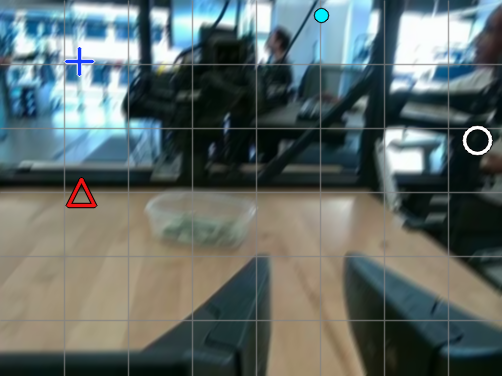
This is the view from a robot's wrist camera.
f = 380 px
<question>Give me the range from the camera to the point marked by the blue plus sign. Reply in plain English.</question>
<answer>Relative to the camera, the point marked by the blue plus sign sits at a depth of 15.3 ft.</answer>
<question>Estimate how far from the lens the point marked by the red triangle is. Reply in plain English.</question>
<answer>The camera sees the point marked by the red triangle at a depth of 2.3 ft.</answer>
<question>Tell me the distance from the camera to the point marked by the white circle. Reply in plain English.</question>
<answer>Measured from the camera, the point marked by the white circle is 2.4 ft away.</answer>
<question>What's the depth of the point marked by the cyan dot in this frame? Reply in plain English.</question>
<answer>From where the picture was taken, the point marked by the cyan dot is about 14.3 ft away.</answer>
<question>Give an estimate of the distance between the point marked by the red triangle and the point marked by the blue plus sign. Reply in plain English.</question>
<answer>Between the point marked by the red triangle and the point marked by the blue plus sign, the distance is 15.0 ft.</answer>
